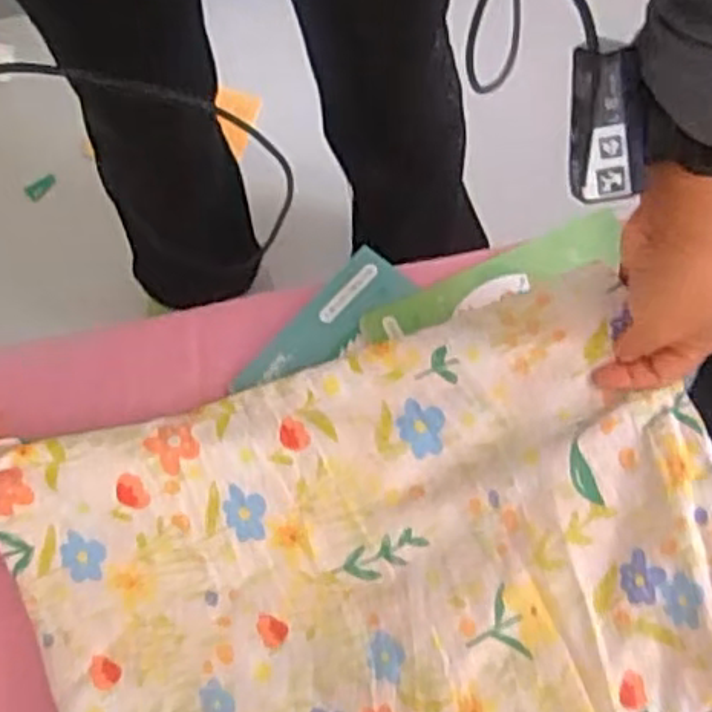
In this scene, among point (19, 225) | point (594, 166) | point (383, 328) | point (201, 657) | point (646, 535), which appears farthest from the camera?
point (19, 225)

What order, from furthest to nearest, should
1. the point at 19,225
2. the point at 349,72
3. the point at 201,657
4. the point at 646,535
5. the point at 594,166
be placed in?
the point at 19,225 → the point at 349,72 → the point at 201,657 → the point at 646,535 → the point at 594,166

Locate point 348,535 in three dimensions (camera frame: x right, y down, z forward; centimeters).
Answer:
(-0.4, 10.6, 50.5)

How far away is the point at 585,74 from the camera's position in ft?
1.318

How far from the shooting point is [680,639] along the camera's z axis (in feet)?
1.422

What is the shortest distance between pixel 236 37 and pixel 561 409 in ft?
2.119

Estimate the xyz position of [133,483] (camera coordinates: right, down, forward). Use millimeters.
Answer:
(-131, 76, 511)

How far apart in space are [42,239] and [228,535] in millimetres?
749

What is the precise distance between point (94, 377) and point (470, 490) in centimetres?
25.6

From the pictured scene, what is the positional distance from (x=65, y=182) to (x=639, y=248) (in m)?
0.888

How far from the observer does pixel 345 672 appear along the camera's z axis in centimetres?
47.8

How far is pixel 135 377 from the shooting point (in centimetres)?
57.4

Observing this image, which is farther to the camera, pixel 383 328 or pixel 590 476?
pixel 383 328

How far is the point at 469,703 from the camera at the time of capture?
0.448 m

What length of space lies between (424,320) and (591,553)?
19.3cm

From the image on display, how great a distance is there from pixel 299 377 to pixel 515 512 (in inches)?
6.36

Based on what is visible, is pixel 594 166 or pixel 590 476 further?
pixel 590 476

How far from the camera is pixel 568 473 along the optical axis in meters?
0.474

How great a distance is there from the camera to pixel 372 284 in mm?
594

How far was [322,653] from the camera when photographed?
19.24 inches

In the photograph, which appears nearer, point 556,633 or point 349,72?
point 556,633

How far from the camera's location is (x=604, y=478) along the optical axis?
47.6 cm

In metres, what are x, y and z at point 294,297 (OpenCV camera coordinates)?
(-0.042, -0.039, 0.604)
